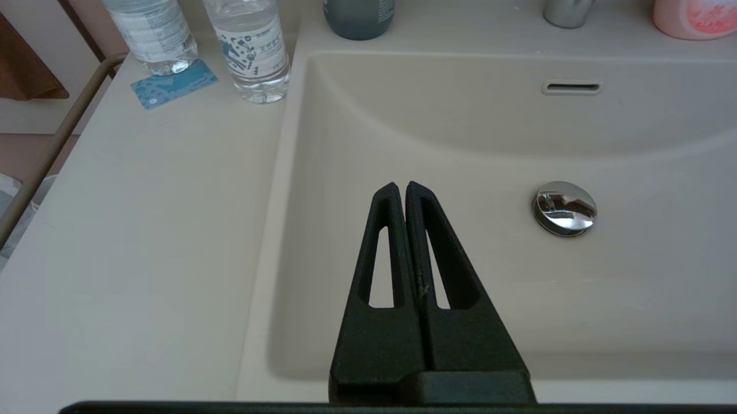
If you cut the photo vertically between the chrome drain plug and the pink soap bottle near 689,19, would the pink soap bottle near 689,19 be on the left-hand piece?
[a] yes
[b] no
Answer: b
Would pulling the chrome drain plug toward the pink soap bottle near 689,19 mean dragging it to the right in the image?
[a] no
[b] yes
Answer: b
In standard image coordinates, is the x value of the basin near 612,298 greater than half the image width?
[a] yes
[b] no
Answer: a
